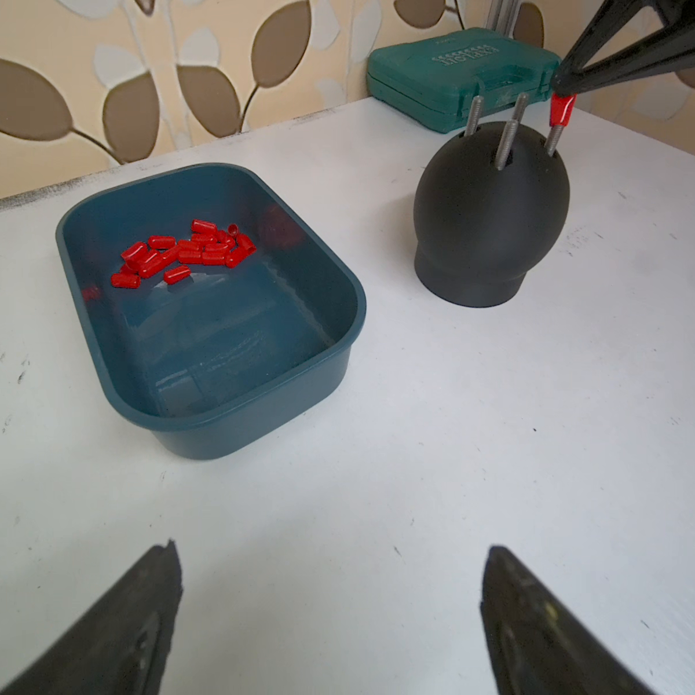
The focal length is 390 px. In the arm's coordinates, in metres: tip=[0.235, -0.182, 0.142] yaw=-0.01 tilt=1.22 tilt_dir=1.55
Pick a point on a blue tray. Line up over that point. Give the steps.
Blue tray: at (217, 353)
Where the gripper would land: (324, 648)
Offset right in the image ≈ -0.085 m
Offset up in the image ≈ 0.175 m
Image right, in the arm's axes = (cos(yaw), sin(yaw)) = (cos(-0.01), sin(-0.01)) = (1.000, -0.010)
Image up, in the arm's axes = (-sin(yaw), cos(yaw)) = (0.010, 1.000)
Move = offset right × image right + offset up × image up = -0.085 × (1.000, -0.010) + 0.175 × (0.010, 1.000) = (-0.083, 0.176) m
New position = tip + move = (0.235, -0.182) + (-0.083, 0.176) = (0.152, -0.006) m
Length of the move = √((-0.083)² + 0.176²) = 0.195 m
Lined up before moving (within 0.02 m)? 0.195 ≥ 0.02, so no
